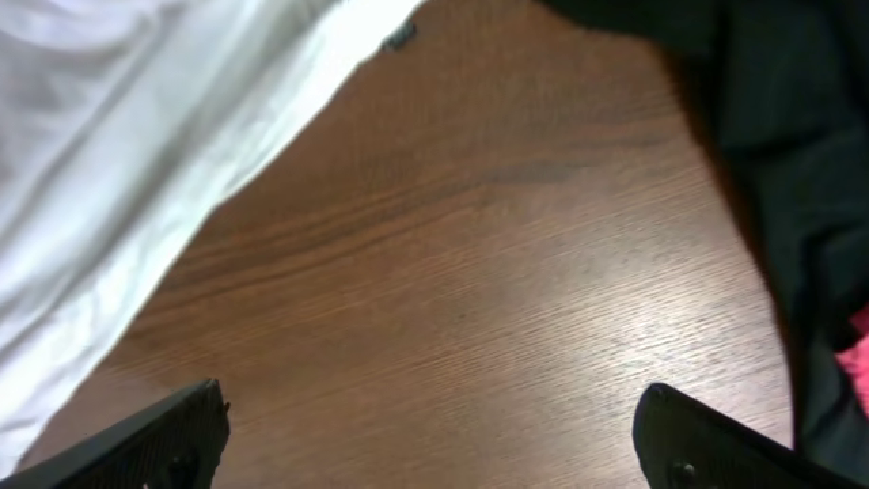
Say how far the tool tip is from the cloth at pixel (770, 55).
Options: 4.4 inches | 39.6 inches | 9.1 inches | 19.0 inches
Answer: 9.1 inches
Which way, up or down in its own camera frame, should the end effector shift to point directly at the white garment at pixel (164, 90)?
Options: down | up
Answer: up
Along the gripper's pointing direction, would the white garment lie beyond a 10 inches advance?
Options: No | Yes
Answer: No
what's the side-to-side gap from the fingers to the white garment
Options: left: 5.2 inches | right: 5.2 inches
Answer: left: 5.2 inches
